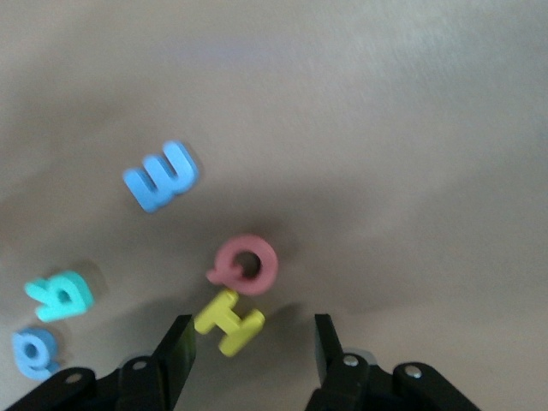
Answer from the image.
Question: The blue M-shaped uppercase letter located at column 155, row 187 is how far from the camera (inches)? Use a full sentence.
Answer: The camera sees the blue M-shaped uppercase letter located at column 155, row 187 at a depth of 7.1 inches.

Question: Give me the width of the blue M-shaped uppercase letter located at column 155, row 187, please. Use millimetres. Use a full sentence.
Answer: In reality, the blue M-shaped uppercase letter located at column 155, row 187 is 24 millimetres wide.

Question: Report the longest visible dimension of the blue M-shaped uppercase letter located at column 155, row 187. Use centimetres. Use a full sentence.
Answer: The physical length of the blue M-shaped uppercase letter located at column 155, row 187 comes to roughly 3.7 centimetres.

